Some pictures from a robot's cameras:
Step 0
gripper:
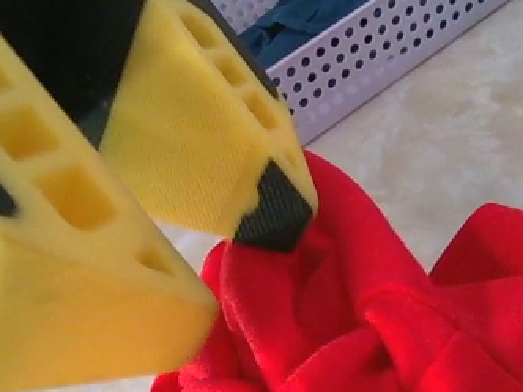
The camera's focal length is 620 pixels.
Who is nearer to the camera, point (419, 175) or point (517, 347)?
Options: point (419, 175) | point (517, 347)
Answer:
point (517, 347)
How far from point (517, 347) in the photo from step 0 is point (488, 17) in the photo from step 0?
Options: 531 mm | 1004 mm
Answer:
531 mm
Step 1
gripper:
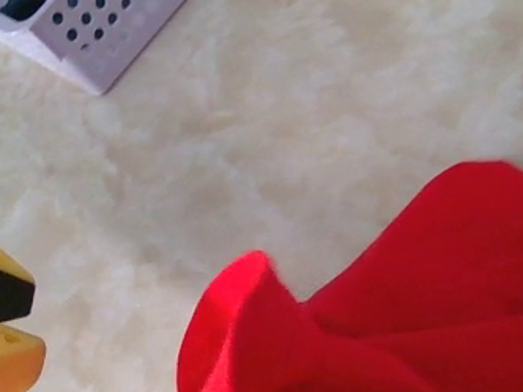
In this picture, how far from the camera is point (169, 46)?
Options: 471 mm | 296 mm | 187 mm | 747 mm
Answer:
471 mm
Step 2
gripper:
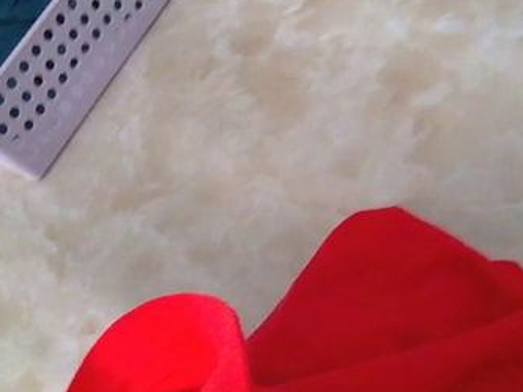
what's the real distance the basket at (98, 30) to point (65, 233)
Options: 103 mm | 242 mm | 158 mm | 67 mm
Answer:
158 mm
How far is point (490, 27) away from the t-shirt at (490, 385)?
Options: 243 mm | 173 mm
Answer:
243 mm
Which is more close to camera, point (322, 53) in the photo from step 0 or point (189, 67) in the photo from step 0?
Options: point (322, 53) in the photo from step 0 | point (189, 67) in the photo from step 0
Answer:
point (189, 67) in the photo from step 0
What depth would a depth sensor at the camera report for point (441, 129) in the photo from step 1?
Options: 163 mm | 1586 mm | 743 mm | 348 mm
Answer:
348 mm
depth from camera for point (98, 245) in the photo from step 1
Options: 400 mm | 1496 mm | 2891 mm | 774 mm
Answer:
400 mm
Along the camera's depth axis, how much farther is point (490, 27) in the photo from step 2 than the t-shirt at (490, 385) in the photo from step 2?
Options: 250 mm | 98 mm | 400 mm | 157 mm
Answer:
157 mm
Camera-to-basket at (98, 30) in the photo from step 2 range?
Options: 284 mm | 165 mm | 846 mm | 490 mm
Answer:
490 mm
